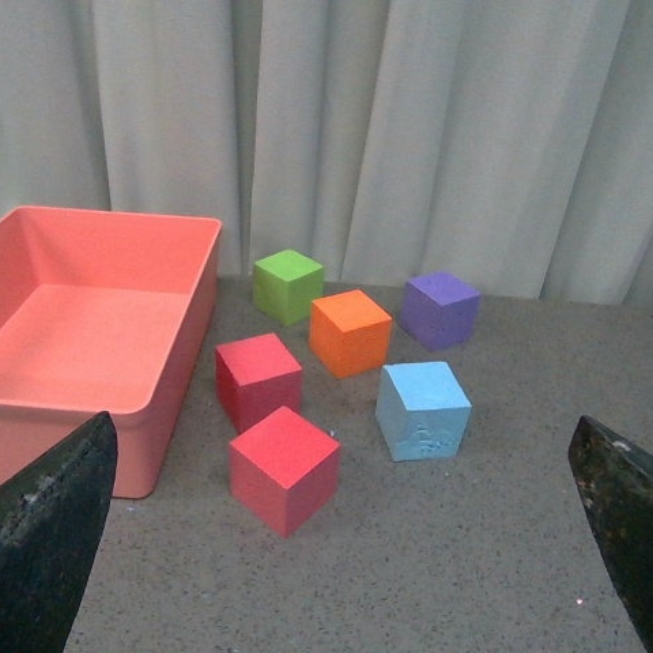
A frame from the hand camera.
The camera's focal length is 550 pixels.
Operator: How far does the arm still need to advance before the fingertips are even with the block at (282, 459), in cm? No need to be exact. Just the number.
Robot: 21
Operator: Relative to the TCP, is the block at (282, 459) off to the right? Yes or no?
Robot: no
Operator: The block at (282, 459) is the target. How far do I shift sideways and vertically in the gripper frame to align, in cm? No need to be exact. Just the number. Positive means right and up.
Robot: [-1, -20]
